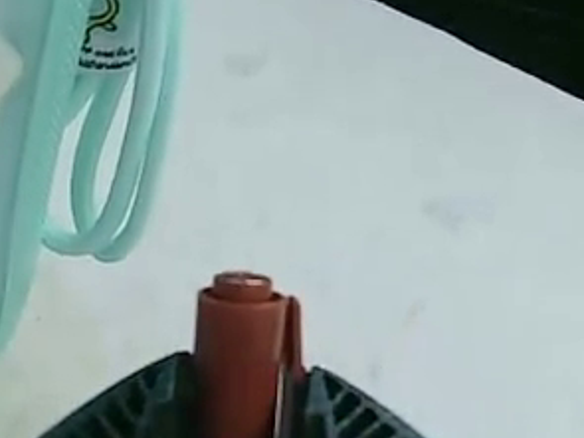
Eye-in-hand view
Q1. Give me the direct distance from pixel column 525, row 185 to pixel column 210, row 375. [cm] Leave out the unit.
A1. 34.2

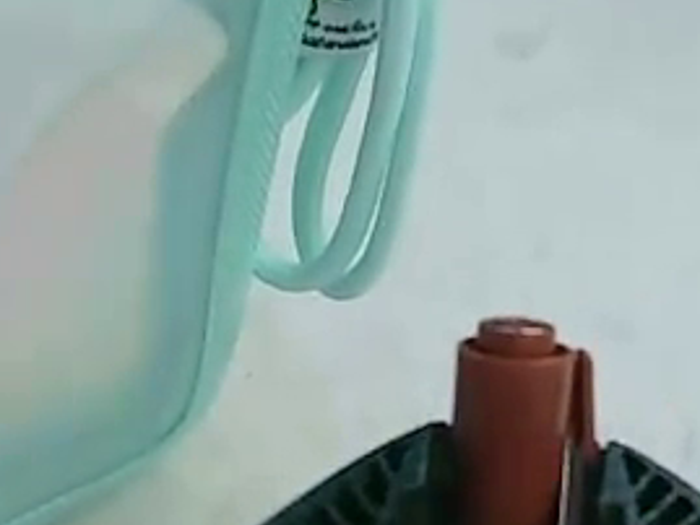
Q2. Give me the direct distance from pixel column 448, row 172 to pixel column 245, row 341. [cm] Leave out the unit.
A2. 10.0

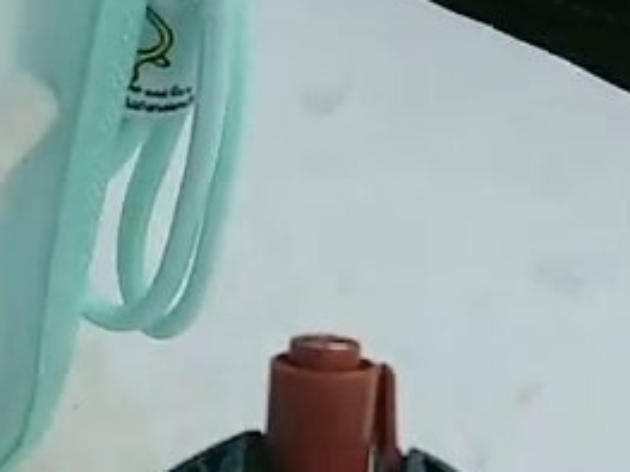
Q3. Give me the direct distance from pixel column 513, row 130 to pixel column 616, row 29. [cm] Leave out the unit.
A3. 30.1

